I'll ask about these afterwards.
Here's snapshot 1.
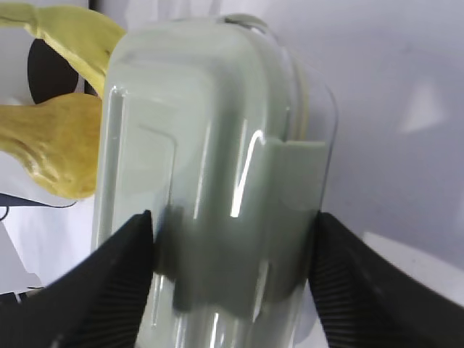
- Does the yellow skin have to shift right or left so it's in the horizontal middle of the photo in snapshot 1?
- Right
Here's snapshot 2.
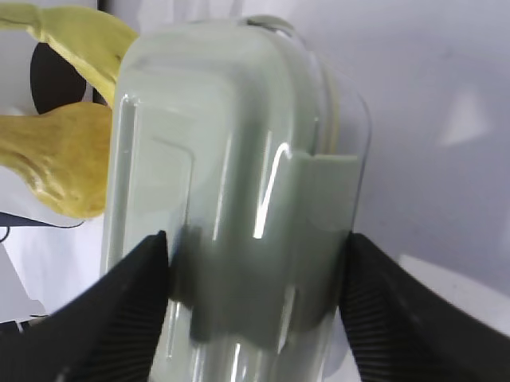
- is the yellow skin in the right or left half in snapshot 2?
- Left
